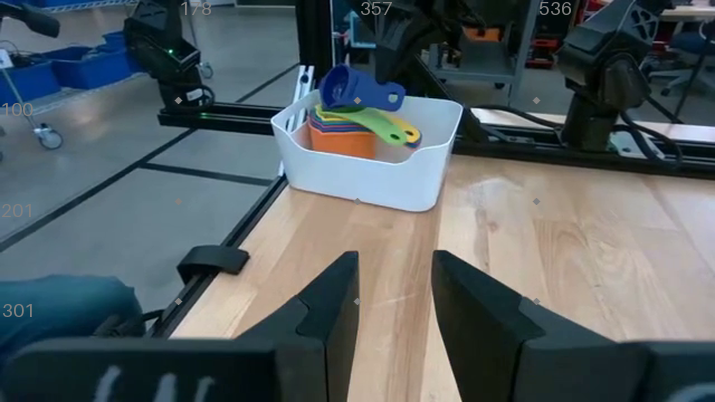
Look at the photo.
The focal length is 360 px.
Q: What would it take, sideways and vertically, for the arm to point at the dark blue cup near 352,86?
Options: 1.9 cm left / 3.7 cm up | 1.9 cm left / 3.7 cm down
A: 1.9 cm left / 3.7 cm up
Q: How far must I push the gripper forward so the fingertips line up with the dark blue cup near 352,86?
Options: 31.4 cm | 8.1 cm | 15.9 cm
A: 31.4 cm
